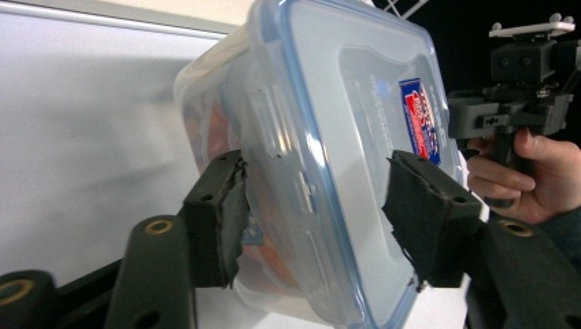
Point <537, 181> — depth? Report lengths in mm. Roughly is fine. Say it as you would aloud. two hundred seventy-four millimetres
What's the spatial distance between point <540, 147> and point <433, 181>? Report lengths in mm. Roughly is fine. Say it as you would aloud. two hundred twenty-two millimetres
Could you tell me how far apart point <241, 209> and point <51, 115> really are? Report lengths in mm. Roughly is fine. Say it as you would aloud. eighty-nine millimetres
